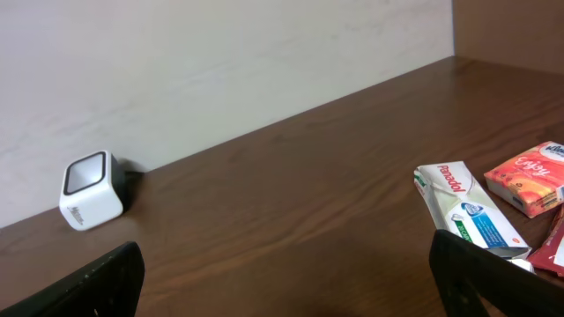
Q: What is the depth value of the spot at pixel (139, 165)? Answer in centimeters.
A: The camera is 60.1 centimeters from the spot at pixel (139, 165).
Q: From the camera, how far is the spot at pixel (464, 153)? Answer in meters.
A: About 0.378 meters.
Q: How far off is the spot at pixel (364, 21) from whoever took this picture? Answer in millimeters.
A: I'd say 596 millimeters.
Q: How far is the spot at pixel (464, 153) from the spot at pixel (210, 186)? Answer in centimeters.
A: It comes to 38.8 centimeters.
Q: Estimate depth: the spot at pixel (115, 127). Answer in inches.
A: It's roughly 21.7 inches from the lens.
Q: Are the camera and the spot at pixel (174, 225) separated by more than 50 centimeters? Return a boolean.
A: False
